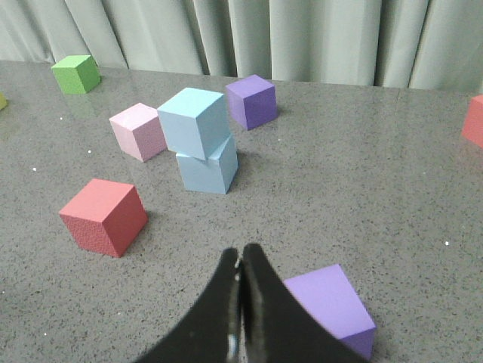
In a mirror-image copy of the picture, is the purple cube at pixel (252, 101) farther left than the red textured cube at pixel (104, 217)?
yes

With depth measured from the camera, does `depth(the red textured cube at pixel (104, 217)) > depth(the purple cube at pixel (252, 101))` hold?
no

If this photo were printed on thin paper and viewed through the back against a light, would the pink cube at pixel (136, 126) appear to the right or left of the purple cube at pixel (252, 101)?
right

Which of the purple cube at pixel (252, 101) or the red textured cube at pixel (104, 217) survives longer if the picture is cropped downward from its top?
the red textured cube

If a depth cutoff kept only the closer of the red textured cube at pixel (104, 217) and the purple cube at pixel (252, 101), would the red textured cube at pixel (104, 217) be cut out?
no

